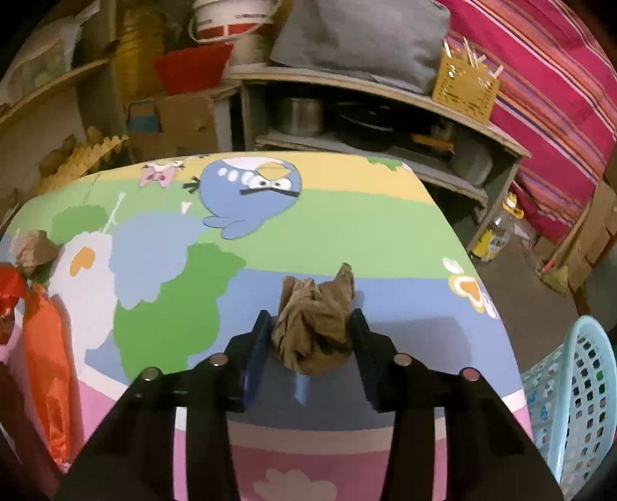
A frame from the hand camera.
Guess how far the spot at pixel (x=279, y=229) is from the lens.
About 18.4cm.
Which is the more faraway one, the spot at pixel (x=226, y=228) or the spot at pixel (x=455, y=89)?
The spot at pixel (x=455, y=89).
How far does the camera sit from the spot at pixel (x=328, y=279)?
Roughly 15.6cm from the viewpoint.
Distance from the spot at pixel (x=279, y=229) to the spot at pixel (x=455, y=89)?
About 55.7cm, straight-line.
